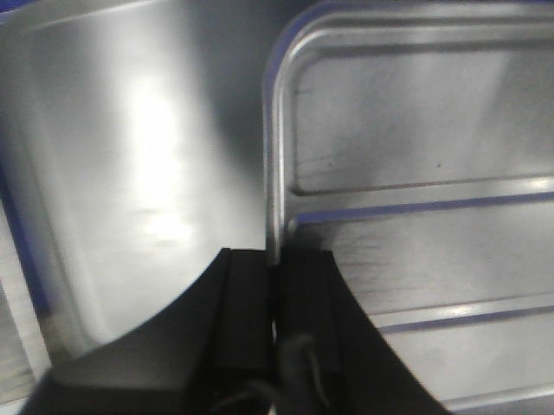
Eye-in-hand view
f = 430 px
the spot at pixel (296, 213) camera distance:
0.130 meters
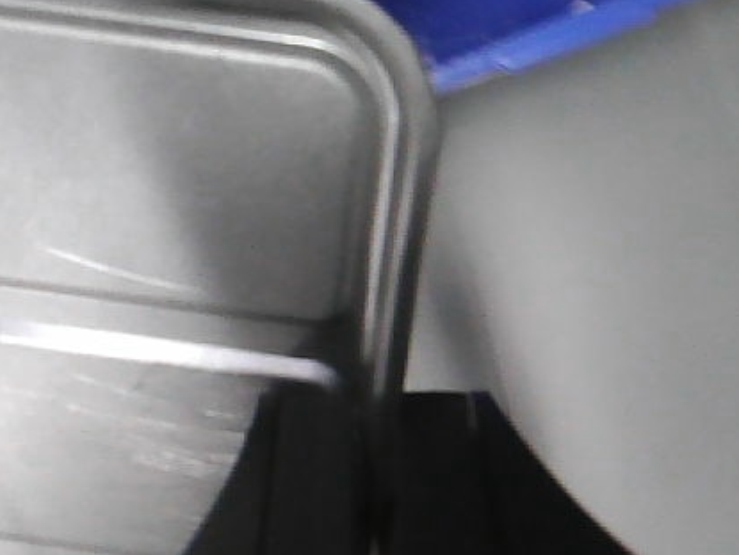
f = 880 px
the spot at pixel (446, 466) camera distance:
0.094 meters
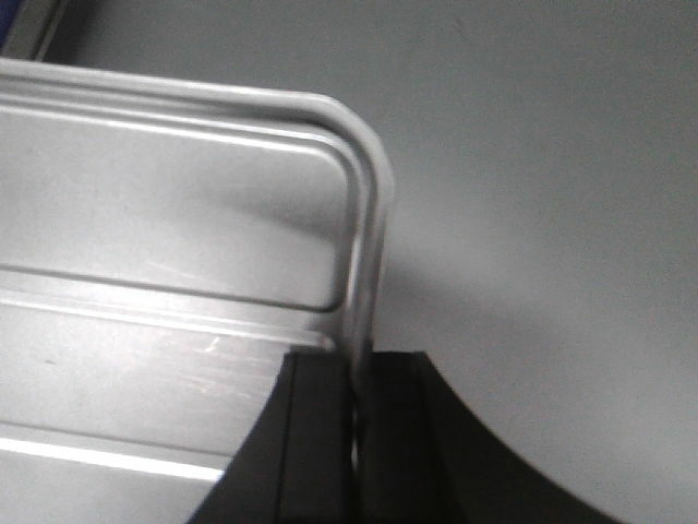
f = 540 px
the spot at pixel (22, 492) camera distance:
0.155 meters
